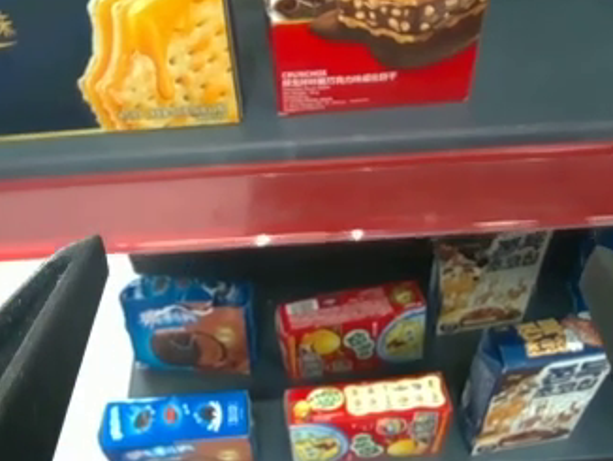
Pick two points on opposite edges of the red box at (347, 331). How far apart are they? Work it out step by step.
Actual span ≈ 14.4 cm
Opposite edges: (281, 342), (424, 319)
Span in the image = √((424 - 281)² + (342 - 319)²) = 145 px
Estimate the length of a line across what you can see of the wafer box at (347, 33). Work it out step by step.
Actual span ≈ 9.5 cm
Opposite edges: (271, 33), (478, 33)
Span in the image = 478 - 271 = 207 px
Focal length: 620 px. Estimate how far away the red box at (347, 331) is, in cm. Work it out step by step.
Distance = focal length · actual span / span in the image = 620 · 14.4 / 145 = 61.6 cm
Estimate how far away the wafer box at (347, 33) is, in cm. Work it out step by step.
Distance = focal length · actual span / span in the image = 620 · 9.5 / 207 = 28.5 cm
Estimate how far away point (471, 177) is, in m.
0.296
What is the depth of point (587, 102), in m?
0.311
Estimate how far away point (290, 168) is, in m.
0.291
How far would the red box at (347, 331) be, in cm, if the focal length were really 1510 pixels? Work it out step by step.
Distance = focal length · actual span / span in the image = 1510 · 14.4 / 145 = 150.0 cm
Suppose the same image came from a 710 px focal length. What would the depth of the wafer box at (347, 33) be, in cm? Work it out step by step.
Distance = focal length · actual span / span in the image = 710 · 9.5 / 207 = 32.6 cm
